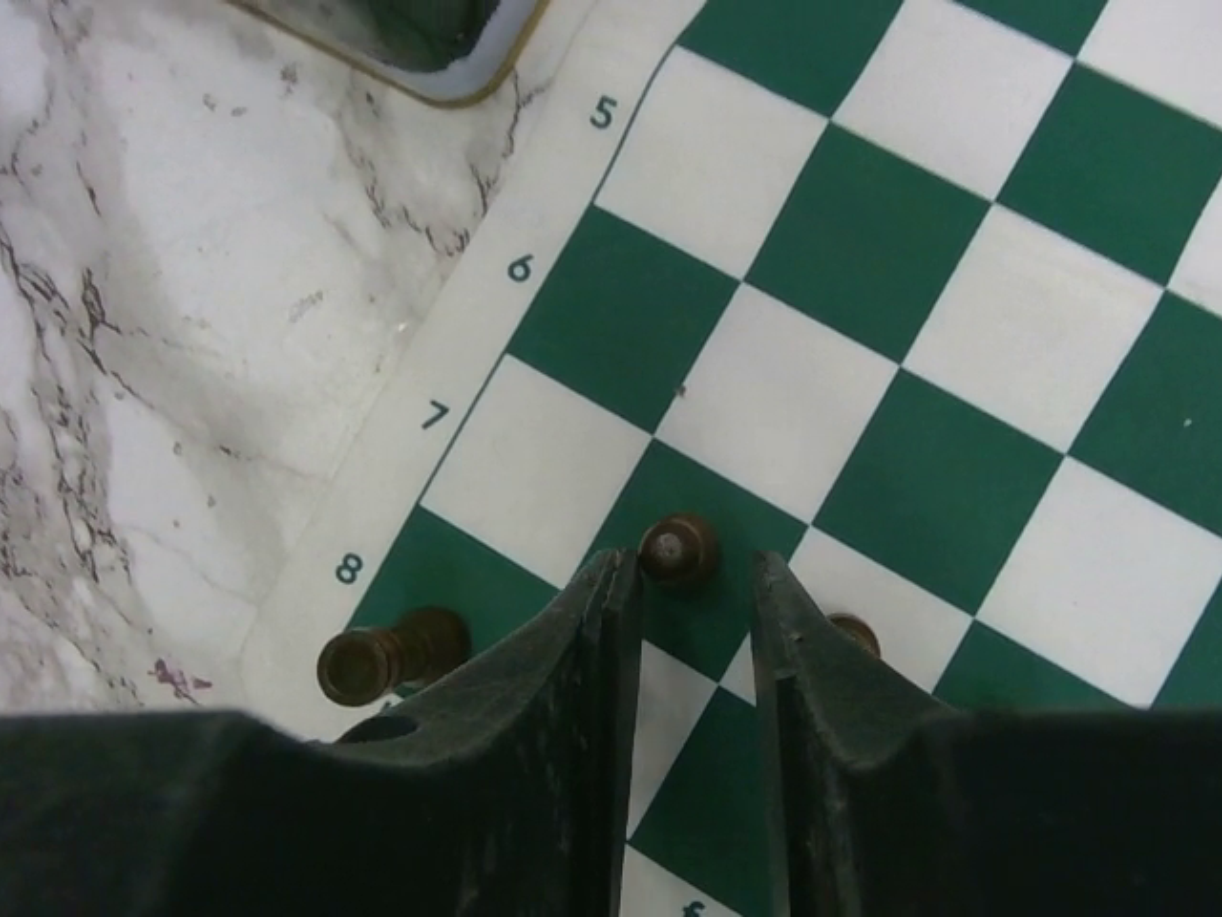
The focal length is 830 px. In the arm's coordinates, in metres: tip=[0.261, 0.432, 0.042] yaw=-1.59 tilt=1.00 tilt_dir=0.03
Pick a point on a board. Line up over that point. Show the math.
Board: pixel (1007, 295)
Where the gripper would land: (702, 568)
Error right in the image ≈ 0.062 m
Error up in the image ≈ 0.054 m
Image right, in the arm's axes = (cos(yaw), sin(yaw)) = (cos(-1.59), sin(-1.59)) = (-0.019, -1.000)
Image up, in the arm's axes = (-sin(yaw), cos(yaw)) = (1.000, -0.019)
Move = error right * image right + error up * image up = 0.062 * (-0.019, -1.000) + 0.054 * (1.000, -0.019) = (0.053, -0.063) m
Goal = tip + move = (0.261, 0.432) + (0.053, -0.063) = (0.314, 0.369) m
Length of the move = sqrt(0.053^2 + (-0.063)^2) = 0.082 m
Already lined up (within 0.02 m)? 0.082 >= 0.02, so no
